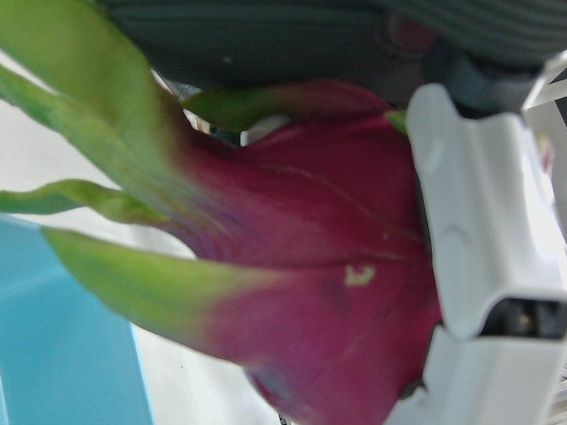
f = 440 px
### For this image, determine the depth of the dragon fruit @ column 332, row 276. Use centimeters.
9.3cm

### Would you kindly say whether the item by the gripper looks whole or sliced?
It looks whole

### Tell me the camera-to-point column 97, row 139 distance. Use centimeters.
9.2cm

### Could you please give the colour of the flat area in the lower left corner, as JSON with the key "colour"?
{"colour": "blue"}

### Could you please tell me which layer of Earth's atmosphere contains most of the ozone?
The stratosphere

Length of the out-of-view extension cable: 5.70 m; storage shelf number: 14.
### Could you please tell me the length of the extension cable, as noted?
5.70 m

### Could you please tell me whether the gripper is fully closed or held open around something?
Held open around something

